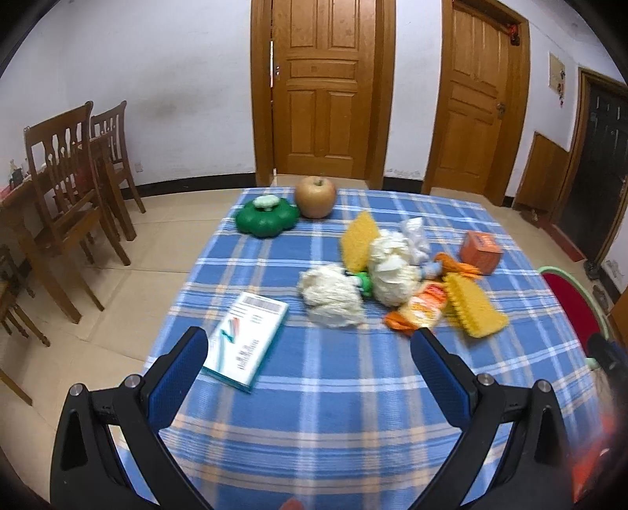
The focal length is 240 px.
### Estimate depth: the green flower-shaped lid located at x=267, y=216. Tell me briefly.
33.6 centimeters from the camera.

### Estimate depth: the orange box located at x=482, y=251. Tell me briefly.
25.9 centimeters from the camera.

### Estimate depth: the spot at pixel x=203, y=292. Tell me briefly.
25.4 centimeters from the camera.

### Estimate depth: the blue plaid cloth located at x=334, y=392. Tell me briefly.
17.2 centimeters from the camera.

### Estimate depth: the apple located at x=315, y=196. Tell me briefly.
34.9 centimeters from the camera.

### Estimate depth: the white-teal box located at x=247, y=339. Tell me briefly.
18.9 centimeters from the camera.

